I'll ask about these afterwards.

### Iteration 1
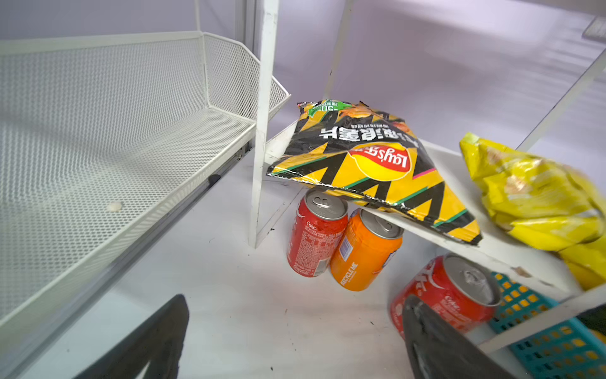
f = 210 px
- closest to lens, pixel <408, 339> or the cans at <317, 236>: Pixel <408, 339>
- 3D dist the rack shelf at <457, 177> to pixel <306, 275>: 22 centimetres
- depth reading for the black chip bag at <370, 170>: 18 centimetres
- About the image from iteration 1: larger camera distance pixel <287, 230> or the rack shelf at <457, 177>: Pixel <287, 230>
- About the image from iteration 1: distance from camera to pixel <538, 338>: 24 centimetres

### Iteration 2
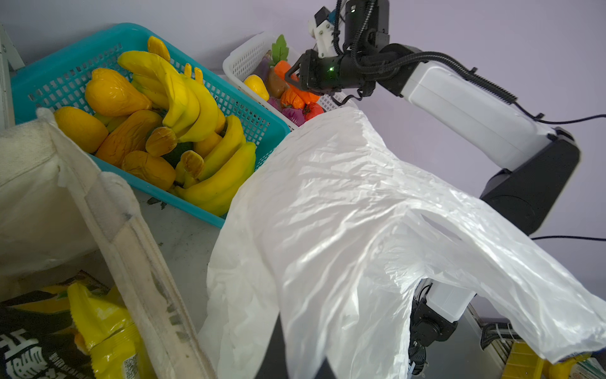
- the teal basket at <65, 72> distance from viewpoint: 31 centimetres
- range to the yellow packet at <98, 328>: 18 centimetres
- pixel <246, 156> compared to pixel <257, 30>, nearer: Pixel <246, 156>
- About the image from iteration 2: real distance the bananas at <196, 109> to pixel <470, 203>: 37 centimetres
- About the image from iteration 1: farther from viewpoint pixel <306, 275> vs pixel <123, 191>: Pixel <306, 275>
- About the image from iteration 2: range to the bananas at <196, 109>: 35 centimetres
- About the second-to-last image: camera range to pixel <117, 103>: 20 centimetres
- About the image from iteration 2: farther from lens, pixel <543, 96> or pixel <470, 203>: Pixel <543, 96>
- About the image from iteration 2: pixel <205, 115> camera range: 36 centimetres
